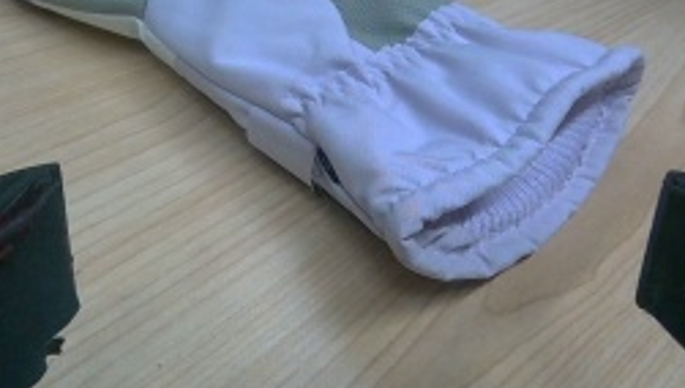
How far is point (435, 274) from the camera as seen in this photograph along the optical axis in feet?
0.489

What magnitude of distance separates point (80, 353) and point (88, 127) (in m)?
0.086

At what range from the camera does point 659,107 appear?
23.0 centimetres

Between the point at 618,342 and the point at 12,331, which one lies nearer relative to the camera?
the point at 12,331

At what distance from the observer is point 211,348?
13.9 cm

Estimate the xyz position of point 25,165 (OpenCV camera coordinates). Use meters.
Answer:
(-0.098, -0.009, 0.176)

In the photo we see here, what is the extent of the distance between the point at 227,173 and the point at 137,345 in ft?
0.207

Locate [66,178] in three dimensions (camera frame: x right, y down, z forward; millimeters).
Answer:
(-83, -4, 173)

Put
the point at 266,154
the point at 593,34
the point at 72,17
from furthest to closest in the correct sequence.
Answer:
the point at 593,34 > the point at 72,17 > the point at 266,154

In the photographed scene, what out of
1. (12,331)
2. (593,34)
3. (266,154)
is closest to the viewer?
(12,331)

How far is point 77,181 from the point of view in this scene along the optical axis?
17.3cm

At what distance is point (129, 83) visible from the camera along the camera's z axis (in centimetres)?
21.1

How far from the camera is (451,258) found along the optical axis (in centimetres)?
15.1

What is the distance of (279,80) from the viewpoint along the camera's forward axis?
6.54 inches

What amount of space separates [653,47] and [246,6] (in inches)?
7.27

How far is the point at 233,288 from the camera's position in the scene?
152mm

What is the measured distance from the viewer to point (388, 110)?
162 millimetres

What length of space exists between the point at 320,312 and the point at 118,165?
8.1 centimetres

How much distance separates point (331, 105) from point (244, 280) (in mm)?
52

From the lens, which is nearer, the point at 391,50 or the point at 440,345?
the point at 440,345

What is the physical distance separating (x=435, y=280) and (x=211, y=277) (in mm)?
59

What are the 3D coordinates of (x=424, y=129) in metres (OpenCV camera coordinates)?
(0.022, -0.018, 0.162)
